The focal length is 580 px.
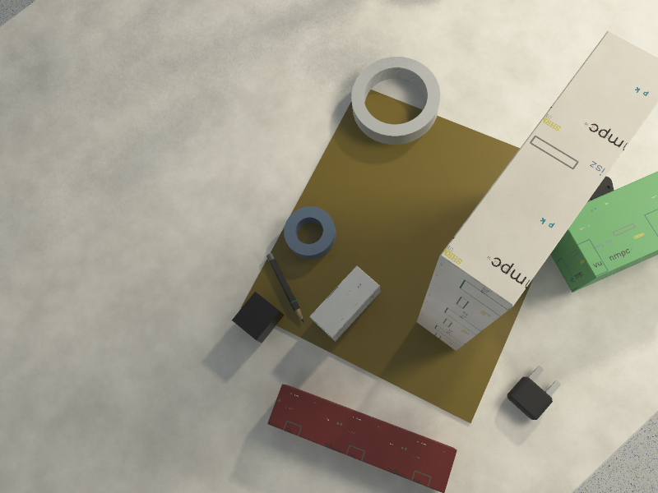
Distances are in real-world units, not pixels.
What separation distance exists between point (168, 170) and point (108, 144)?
3.60 inches

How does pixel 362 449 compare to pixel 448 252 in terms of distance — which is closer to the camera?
pixel 448 252

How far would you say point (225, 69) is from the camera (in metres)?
0.753

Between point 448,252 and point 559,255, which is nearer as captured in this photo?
point 448,252

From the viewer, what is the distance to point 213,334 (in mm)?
663

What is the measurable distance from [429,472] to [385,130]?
378mm

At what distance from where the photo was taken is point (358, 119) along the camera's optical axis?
691 millimetres

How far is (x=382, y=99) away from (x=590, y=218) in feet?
0.937

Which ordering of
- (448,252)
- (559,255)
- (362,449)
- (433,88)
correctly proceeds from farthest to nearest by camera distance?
(433,88), (559,255), (362,449), (448,252)

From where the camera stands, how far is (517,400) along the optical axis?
593 millimetres

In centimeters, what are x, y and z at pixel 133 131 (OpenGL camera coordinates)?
(-25.1, 14.9, -74.3)

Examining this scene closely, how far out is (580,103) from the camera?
1.215ft

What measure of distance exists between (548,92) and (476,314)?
15.74 inches

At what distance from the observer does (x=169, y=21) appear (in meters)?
0.782

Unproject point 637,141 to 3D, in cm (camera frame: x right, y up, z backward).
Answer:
(35.9, 12.2, -67.3)

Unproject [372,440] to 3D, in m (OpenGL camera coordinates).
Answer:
(0.043, -0.195, -0.580)

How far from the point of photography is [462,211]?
2.196 feet

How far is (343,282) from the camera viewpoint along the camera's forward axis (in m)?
0.622

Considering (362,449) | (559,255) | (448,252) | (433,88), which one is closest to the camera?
(448,252)

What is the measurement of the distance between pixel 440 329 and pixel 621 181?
0.937ft

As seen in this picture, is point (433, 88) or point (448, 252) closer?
point (448, 252)

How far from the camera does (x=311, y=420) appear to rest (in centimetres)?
59.1

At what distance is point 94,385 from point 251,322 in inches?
7.89
